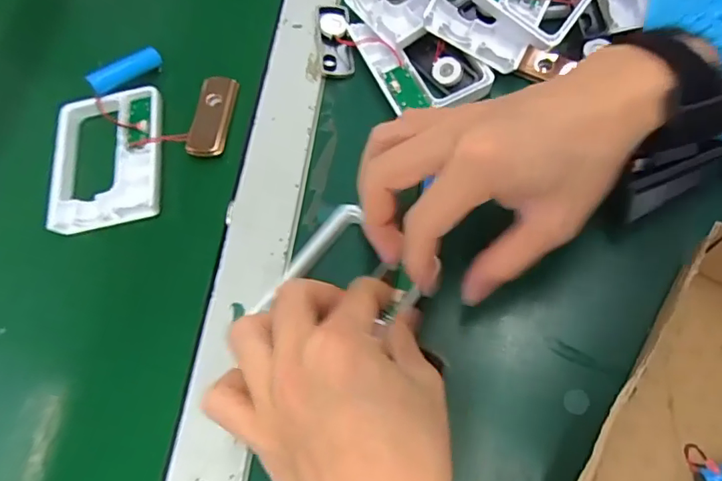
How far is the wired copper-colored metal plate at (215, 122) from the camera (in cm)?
34.9
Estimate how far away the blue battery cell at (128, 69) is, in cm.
35.8
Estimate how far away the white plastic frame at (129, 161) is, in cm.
34.1
